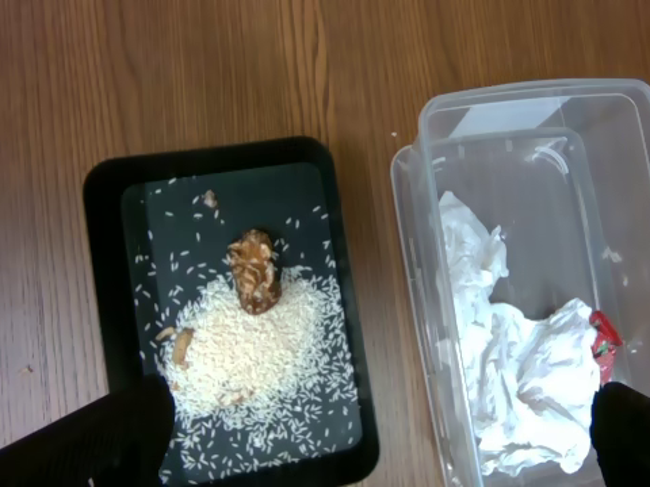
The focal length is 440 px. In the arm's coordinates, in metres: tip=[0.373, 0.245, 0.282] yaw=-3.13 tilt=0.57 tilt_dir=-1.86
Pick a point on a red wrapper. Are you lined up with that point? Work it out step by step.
Red wrapper: pixel (601, 337)
Where the gripper would land: (320, 310)
Gap right in the picture ≈ 0.228 m
Gap up in the picture ≈ -0.019 m
Picture right, in the arm's axes = (cos(yaw), sin(yaw)) = (cos(-3.13), sin(-3.13)) = (-1.000, -0.012)
Picture up, in the arm's axes = (-sin(yaw), cos(yaw)) = (0.012, -1.000)
Move = gap right × picture right + gap up × picture up = 0.228 × (-1.000, -0.012) + (-0.019) × (0.012, -1.000) = (-0.228, 0.016) m
New position = tip + move = (0.373, 0.245) + (-0.228, 0.016) = (0.145, 0.261) m
Distance to move = √((-0.228)² + 0.016²) = 0.229 m
Lined up (within 0.02 m)? 0.229 ≥ 0.02, so no
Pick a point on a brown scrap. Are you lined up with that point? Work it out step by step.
Brown scrap: pixel (255, 271)
Where the gripper would land: (320, 310)
Gap right in the picture ≈ -0.054 m
Gap up in the picture ≈ 0.033 m
Picture right, in the arm's axes = (cos(yaw), sin(yaw)) = (cos(-3.13), sin(-3.13)) = (-1.000, -0.012)
Picture up, in the arm's axes = (-sin(yaw), cos(yaw)) = (0.012, -1.000)
Move = gap right × picture right + gap up × picture up = -0.054 × (-1.000, -0.012) + 0.033 × (0.012, -1.000) = (0.054, -0.032) m
New position = tip + move = (0.373, 0.245) + (0.054, -0.032) = (0.427, 0.213) m
Distance to move = √(0.054² + (-0.032)²) = 0.063 m
Lined up (within 0.02 m)? 0.063 ≥ 0.02, so no
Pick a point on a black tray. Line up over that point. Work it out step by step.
Black tray: pixel (114, 203)
Where the gripper would land: (320, 310)
Gap right in the picture ≈ -0.167 m
Gap up in the picture ≈ 0.086 m
Picture right, in the arm's axes = (cos(yaw), sin(yaw)) = (cos(-3.13), sin(-3.13)) = (-1.000, -0.012)
Picture up, in the arm's axes = (-sin(yaw), cos(yaw)) = (0.012, -1.000)
Move = gap right × picture right + gap up × picture up = -0.167 × (-1.000, -0.012) + 0.086 × (0.012, -1.000) = (0.168, -0.084) m
New position = tip + move = (0.373, 0.245) + (0.168, -0.084) = (0.541, 0.161) m
Distance to move = √(0.168² + (-0.084)²) = 0.188 m
Lined up already (within 0.02 m)? 0.188 ≥ 0.02, so no
